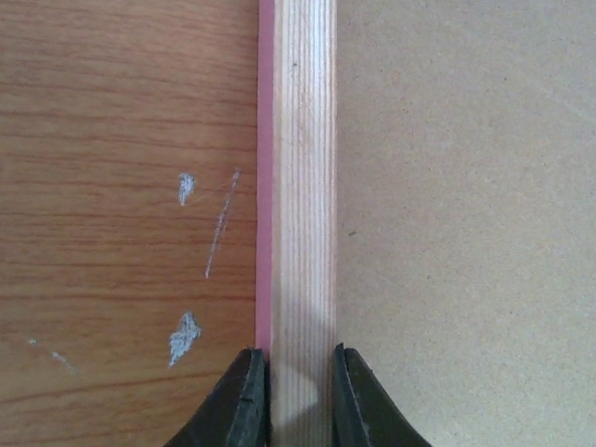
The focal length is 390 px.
depth to the spot at pixel (181, 349) = 9.8cm
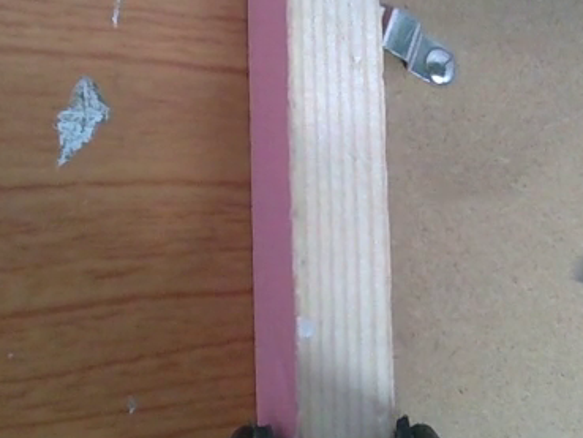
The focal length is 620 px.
depth to the spot at pixel (422, 185) = 11.4cm
